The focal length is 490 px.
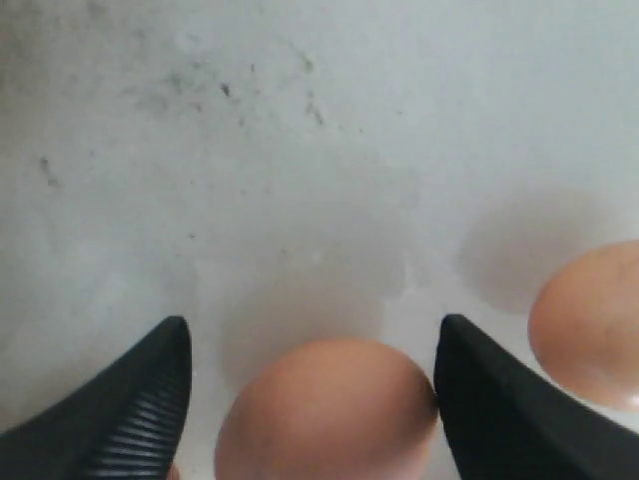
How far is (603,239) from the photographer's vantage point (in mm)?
147

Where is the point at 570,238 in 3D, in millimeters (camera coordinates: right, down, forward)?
(74, 6, 145)

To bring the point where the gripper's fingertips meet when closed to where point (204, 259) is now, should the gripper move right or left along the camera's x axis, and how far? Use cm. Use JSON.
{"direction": "left", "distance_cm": 2.9}

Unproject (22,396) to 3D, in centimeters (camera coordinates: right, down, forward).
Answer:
(-7.7, 4.6, 13.0)

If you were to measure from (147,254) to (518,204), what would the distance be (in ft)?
0.330

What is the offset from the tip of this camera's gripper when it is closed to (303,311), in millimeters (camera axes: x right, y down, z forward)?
(-4, -6, 17)

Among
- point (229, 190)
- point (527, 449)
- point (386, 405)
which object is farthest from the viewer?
point (229, 190)

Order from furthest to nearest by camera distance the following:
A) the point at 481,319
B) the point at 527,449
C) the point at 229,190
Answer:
the point at 481,319 > the point at 229,190 > the point at 527,449

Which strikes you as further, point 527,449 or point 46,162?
point 46,162

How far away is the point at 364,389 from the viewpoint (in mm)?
101

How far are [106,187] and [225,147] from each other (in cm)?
2.9

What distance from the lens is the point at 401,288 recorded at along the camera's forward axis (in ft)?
0.460

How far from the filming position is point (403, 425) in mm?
101

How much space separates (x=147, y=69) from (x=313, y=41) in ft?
0.125

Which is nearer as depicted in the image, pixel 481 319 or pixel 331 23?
pixel 331 23

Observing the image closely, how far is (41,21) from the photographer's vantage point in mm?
105

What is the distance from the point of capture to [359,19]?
11.6 cm

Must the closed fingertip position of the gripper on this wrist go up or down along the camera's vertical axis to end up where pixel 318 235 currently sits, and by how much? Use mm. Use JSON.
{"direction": "up", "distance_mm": 28}

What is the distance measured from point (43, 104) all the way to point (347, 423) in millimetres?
94

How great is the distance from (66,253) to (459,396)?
9.6cm

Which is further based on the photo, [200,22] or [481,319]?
[481,319]

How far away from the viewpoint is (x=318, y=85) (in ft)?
0.389

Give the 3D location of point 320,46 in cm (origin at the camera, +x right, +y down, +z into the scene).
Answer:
(0.1, -4.0, 11.6)

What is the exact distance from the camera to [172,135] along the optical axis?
0.382 ft

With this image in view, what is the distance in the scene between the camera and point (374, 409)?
0.328ft

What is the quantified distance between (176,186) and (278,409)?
0.057 meters

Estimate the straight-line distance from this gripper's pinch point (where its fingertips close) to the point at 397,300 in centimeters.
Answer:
3.3
